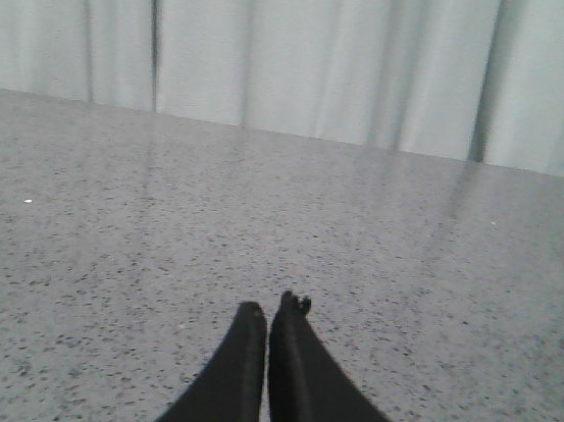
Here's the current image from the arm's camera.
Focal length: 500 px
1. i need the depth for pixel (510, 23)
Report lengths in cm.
about 60.0 centimetres
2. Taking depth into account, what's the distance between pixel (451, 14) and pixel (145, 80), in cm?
about 34.9 centimetres
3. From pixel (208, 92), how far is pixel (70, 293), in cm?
about 36.7 centimetres
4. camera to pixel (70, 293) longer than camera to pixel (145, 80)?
no
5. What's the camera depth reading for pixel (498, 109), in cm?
about 63.1 centimetres
